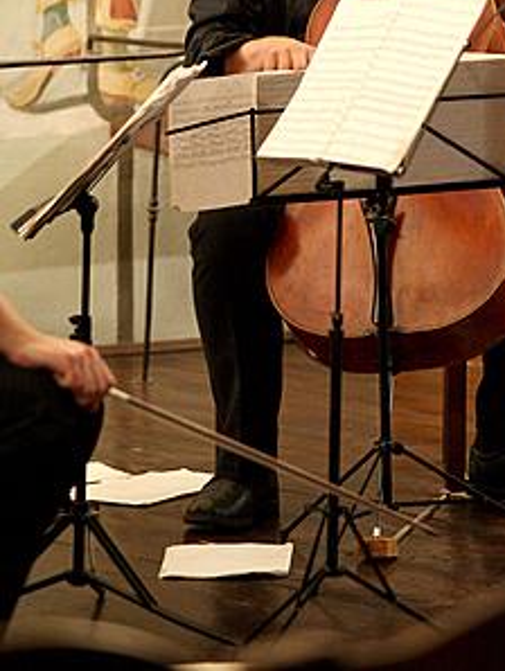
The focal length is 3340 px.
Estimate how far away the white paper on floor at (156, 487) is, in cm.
666.6
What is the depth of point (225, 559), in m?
5.851
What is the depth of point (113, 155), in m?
4.959
